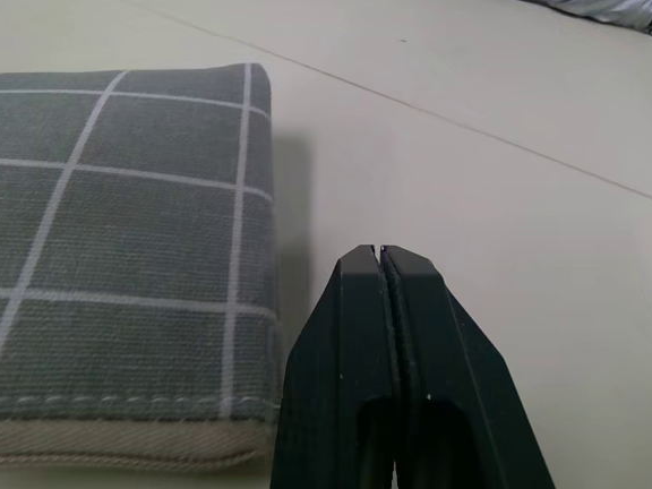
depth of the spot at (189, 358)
8.6cm.
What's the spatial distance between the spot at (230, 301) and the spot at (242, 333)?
0.8cm.
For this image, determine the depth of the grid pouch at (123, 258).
9.9cm.
